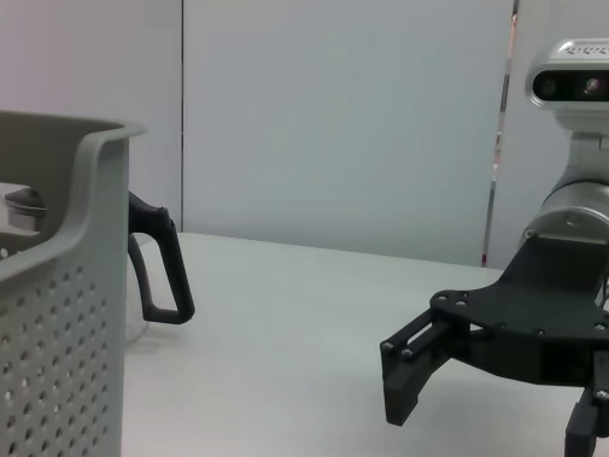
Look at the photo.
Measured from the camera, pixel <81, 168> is 282 mm away.
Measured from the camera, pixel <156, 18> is 876 mm away.
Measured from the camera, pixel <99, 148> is 285 mm away.
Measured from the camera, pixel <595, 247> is 393 mm away.
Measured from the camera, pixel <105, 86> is 795 mm away.
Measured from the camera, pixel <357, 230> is 938 mm away.
